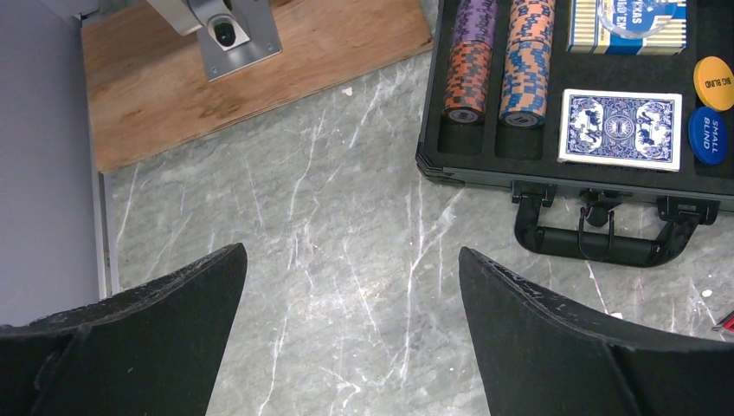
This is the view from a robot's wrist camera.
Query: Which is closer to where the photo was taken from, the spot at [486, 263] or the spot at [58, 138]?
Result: the spot at [486, 263]
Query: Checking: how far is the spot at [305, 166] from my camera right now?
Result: approximately 424 mm
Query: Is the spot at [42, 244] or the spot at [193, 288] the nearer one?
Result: the spot at [193, 288]
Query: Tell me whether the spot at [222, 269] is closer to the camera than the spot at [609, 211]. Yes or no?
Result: yes
